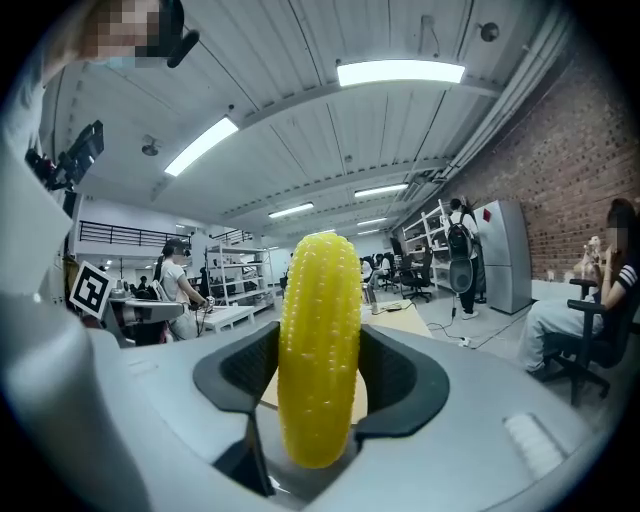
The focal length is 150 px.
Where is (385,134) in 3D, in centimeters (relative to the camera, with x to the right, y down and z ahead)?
(96.8, -175.8, 185.4)

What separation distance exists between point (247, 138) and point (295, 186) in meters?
1.55

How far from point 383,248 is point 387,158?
3518mm

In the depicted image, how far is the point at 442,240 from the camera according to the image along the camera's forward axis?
3.07 m

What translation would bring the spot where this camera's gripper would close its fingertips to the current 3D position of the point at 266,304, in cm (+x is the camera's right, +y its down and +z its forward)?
(-158.9, 152.0, 397.0)

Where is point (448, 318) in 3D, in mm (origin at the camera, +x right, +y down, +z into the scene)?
(1912, 1031, 1760)

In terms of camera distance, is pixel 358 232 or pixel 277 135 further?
pixel 358 232

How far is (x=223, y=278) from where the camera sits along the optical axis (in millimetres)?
2843

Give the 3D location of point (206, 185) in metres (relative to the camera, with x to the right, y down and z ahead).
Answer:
(-2.130, -1.199, 2.264)

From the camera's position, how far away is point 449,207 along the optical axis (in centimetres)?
256.4

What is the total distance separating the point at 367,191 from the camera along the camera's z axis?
3.03 meters

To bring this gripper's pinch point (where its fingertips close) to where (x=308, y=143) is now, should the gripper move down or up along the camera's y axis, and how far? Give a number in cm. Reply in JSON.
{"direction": "up", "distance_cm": 160.7}

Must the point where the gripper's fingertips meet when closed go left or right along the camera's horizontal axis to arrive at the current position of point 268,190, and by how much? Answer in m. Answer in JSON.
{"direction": "left", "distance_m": 1.133}

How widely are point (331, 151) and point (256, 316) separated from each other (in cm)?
410.2

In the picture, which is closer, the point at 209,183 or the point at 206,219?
the point at 209,183

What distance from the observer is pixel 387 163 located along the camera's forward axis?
8.643 ft

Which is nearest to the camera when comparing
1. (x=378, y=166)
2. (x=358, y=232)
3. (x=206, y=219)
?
(x=378, y=166)

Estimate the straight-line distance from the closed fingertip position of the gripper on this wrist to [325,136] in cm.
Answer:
239.2

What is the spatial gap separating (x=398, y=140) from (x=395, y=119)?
488mm

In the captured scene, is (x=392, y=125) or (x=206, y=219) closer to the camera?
(x=392, y=125)

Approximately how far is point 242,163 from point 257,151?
360mm

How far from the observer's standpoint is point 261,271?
453.1 cm

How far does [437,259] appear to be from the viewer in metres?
3.50

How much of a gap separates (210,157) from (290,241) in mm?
3890

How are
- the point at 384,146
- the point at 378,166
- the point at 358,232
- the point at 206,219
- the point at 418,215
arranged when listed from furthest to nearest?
the point at 358,232 → the point at 418,215 → the point at 206,219 → the point at 378,166 → the point at 384,146

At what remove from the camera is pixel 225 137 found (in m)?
1.13

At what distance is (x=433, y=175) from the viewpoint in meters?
2.83
